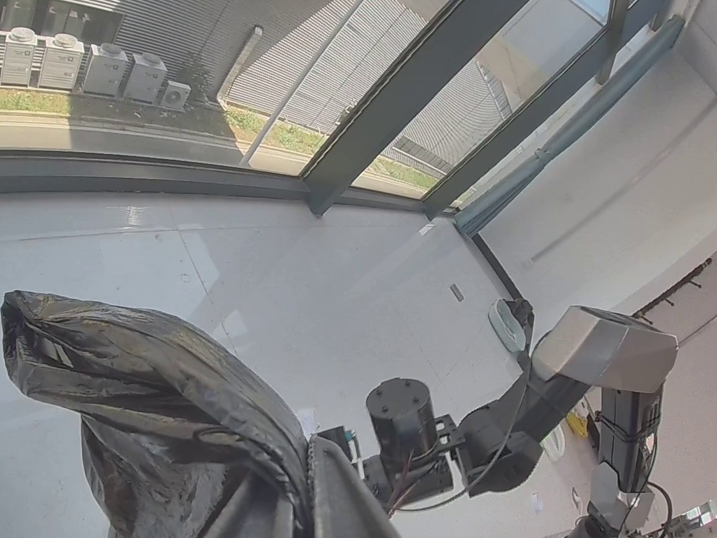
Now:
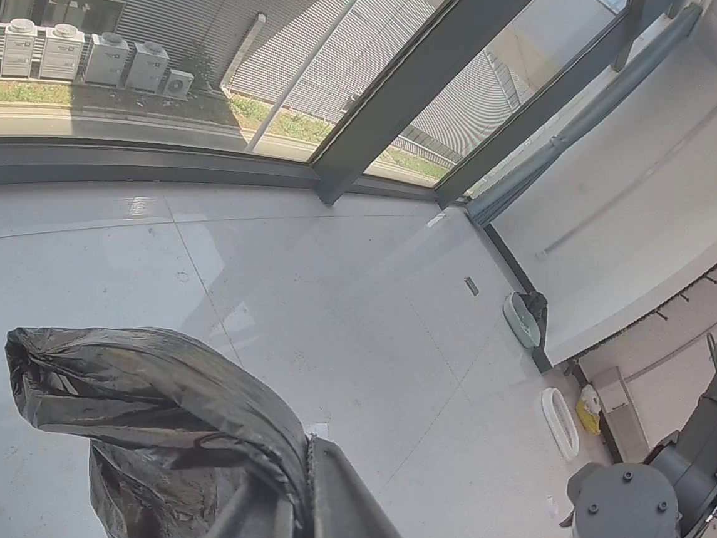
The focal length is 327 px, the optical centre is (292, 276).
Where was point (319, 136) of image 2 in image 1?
[313, 147]
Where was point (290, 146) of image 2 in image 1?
[285, 158]
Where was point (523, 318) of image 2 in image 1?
[508, 323]
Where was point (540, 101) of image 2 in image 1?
[527, 111]
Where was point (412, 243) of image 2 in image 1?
[399, 250]
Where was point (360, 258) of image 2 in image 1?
[348, 263]
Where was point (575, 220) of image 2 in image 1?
[562, 228]
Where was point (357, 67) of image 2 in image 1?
[346, 85]
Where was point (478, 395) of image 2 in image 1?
[461, 394]
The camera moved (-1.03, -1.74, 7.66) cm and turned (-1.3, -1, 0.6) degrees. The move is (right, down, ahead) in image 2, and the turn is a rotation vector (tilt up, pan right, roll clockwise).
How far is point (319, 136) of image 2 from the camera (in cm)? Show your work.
Match in image 1: (313, 147)
Lens distortion: too large to triangulate
Depth by eye ≈ 114.8 cm
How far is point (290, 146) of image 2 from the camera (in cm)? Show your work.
Match in image 1: (285, 158)
Lens distortion: small
Without the rotation = (285, 158) rotated by (1.3, 1, -0.6) degrees = (289, 150)
Parallax in y = 150 - 146 = 4 px, too small to triangulate
Depth by eye ≈ 112.2 cm
